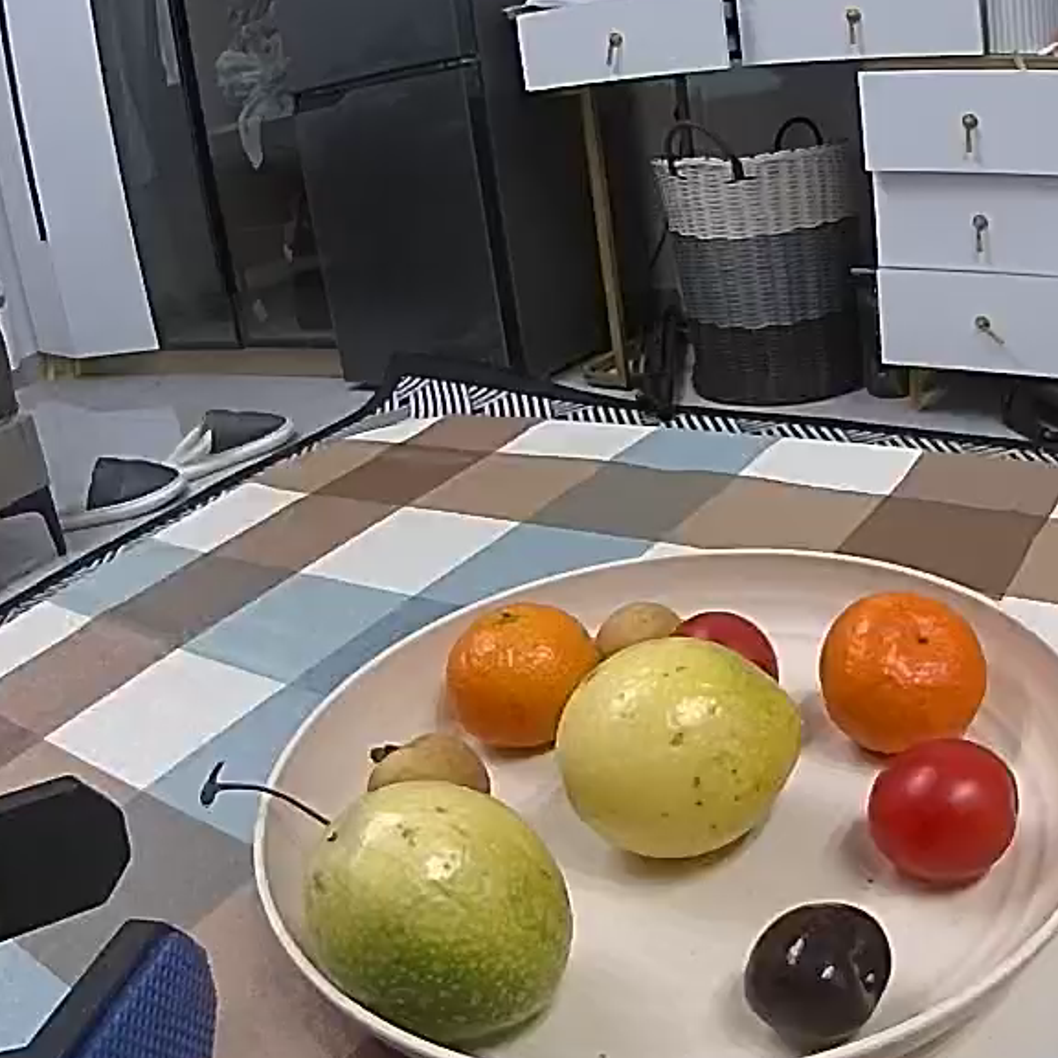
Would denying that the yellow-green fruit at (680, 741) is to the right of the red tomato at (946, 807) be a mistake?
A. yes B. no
B
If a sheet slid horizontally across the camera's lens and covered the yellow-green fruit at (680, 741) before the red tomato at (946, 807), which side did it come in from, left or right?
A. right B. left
B
